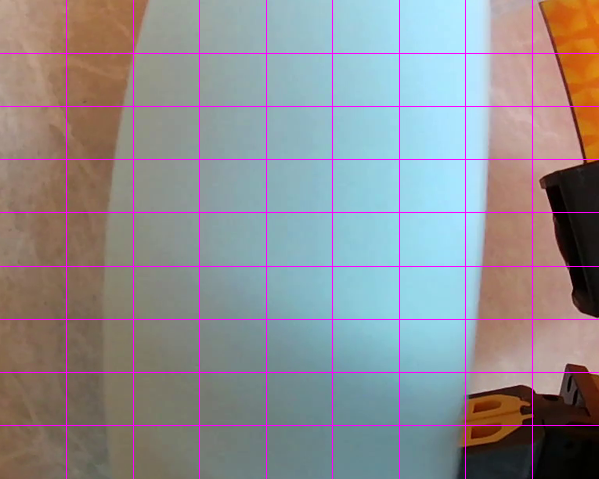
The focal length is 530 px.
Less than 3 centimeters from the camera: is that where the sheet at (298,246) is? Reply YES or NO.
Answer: NO
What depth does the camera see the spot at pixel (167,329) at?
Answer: approximately 7.9 centimeters
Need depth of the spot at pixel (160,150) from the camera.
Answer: approximately 8.1 centimeters
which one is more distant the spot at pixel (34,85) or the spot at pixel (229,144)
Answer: the spot at pixel (34,85)
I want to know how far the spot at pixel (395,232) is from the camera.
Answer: approximately 7.8 centimeters
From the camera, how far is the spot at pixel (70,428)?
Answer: approximately 11.1 centimeters
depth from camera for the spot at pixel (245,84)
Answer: approximately 7.6 centimeters
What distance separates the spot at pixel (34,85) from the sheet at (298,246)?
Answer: approximately 9.4 centimeters
